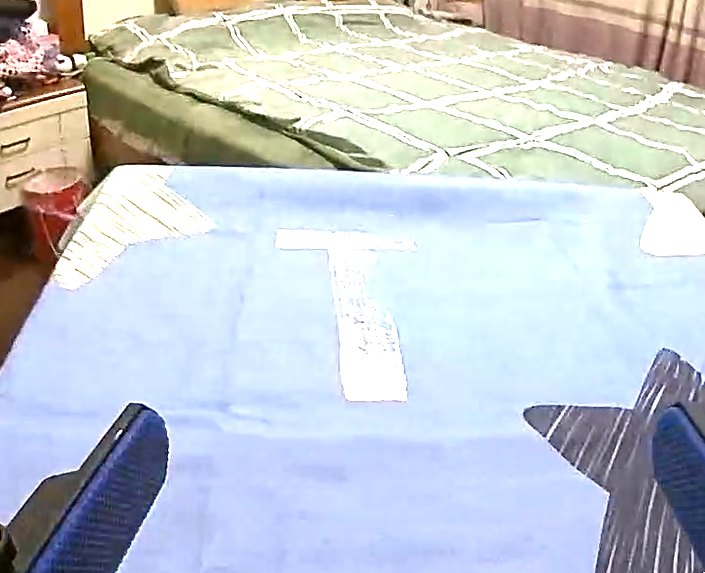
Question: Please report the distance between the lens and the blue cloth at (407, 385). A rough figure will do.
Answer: Estimated at 38 centimetres.

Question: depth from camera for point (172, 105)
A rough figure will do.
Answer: Point (172, 105) sits about 163 centimetres away.

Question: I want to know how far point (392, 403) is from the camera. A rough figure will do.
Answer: The camera is 36 centimetres from point (392, 403).

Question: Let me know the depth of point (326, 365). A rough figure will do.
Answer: I'd estimate 39 centimetres.

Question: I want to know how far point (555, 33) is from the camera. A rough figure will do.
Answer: 314 centimetres or so.

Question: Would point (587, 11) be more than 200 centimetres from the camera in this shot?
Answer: Yes

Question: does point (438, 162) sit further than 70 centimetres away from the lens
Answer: Yes

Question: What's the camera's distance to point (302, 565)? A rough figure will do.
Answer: About 27 centimetres.

